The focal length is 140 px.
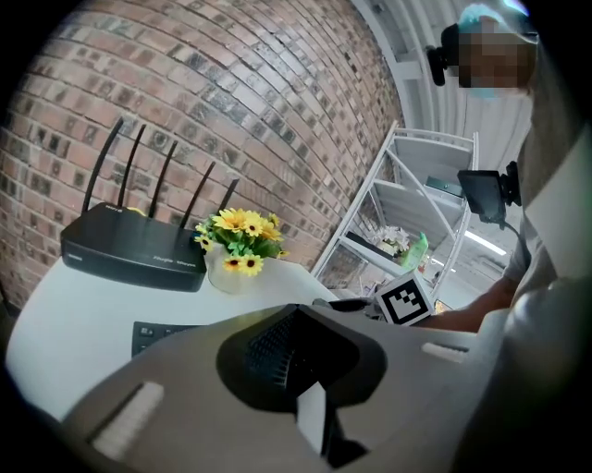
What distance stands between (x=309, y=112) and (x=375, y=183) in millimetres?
610

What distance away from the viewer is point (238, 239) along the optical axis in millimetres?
240

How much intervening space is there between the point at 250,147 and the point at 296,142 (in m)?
0.18

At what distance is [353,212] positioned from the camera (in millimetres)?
797

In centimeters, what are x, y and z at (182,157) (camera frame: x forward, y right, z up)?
(28.4, -30.4, 21.2)

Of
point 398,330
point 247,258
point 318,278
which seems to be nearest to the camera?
point 398,330

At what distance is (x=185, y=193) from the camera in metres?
0.33

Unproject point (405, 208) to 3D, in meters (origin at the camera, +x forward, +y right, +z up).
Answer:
(0.828, 0.778, 0.196)

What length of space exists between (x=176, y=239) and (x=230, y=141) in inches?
12.25

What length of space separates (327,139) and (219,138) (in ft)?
1.47

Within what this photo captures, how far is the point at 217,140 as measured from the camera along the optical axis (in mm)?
321

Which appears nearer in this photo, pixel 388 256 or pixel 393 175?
pixel 388 256

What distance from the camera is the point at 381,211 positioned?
1.10 m

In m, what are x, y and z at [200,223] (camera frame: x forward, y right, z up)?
(0.387, -0.299, 0.040)

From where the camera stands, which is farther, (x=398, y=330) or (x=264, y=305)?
(x=264, y=305)

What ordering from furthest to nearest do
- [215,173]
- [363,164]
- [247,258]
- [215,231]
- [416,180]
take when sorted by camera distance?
[363,164], [416,180], [215,173], [215,231], [247,258]

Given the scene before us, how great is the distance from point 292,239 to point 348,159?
52.6cm

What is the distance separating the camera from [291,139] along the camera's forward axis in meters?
0.45

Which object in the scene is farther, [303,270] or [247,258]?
[303,270]

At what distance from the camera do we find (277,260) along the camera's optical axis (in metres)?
0.65

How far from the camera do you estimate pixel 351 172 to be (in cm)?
73.4

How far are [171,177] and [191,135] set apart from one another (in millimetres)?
126

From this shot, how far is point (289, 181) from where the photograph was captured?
523 millimetres
